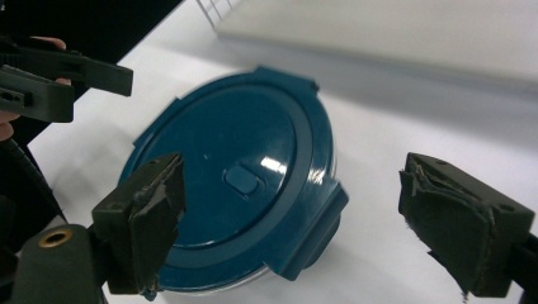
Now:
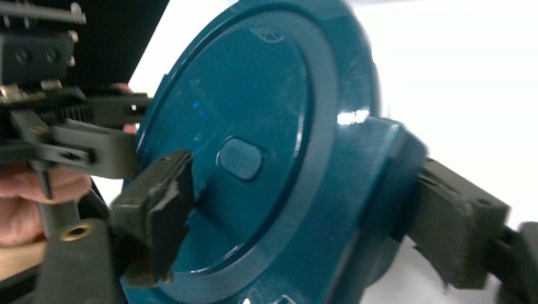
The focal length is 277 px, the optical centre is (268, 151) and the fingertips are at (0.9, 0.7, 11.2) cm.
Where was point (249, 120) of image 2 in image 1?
[251, 156]
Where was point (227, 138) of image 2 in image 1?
[234, 164]
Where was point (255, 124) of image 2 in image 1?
[255, 160]
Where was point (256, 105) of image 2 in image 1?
[257, 149]
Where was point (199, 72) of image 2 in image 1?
[205, 111]
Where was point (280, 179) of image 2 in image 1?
[268, 198]
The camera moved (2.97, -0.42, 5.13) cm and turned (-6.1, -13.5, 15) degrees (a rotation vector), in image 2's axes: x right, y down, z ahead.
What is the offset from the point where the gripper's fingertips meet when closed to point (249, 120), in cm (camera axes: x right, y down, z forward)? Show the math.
In image 1: (251, 156)
Lens distortion: small
With the camera's turn undone = (251, 156) rotated by (6.1, 13.5, -15) degrees = (314, 122)
Shift in x = 314 - 249 = 65 px
Pixels from centre = 314 - 268 = 46 px
Depth = (focal length * move right - pixels from centre * move ahead) / shift = (277 * 2.97 - 46 * 5.13) / 65 = (822.69 - 235.98) / 65 = 586.71 / 65 = 9.0 cm
Right of the camera = (x - centre x) * depth / focal length = (249 - 268) * 9.0 / 277 = -0.6 cm
Down from the camera = (y - centre y) * depth / focal length = (120 - 151) * 9.0 / 277 = -1.0 cm
From the fingertips = (right, down, depth) - fingertips = (-0.6, -1.0, 9.0) - (0.9, 0.7, 11.2) = (-1.5, -1.7, -2.2) cm
Would closing now pinch that exact spot? no
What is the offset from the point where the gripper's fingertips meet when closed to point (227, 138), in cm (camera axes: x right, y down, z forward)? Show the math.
In image 1: (234, 164)
Lens distortion: small
With the camera's turn undone = (234, 164) rotated by (6.1, 13.5, -15) degrees = (300, 134)
Shift in x = 300 - 227 = 73 px
Pixels from centre = 300 - 268 = 32 px
Depth = (focal length * move right - pixels from centre * move ahead) / shift = (277 * 2.97 - 32 * 5.13) / 73 = (822.69 - 164.16) / 73 = 658.53 / 73 = 9.0 cm
Right of the camera = (x - centre x) * depth / focal length = (227 - 268) * 9.0 / 277 = -1.3 cm
Down from the camera = (y - centre y) * depth / focal length = (138 - 151) * 9.0 / 277 = -0.4 cm
From the fingertips = (right, down, depth) - fingertips = (-1.3, -0.4, 9.0) - (0.9, 0.7, 11.2) = (-2.2, -1.1, -2.2) cm
Would closing now pinch that exact spot? maybe
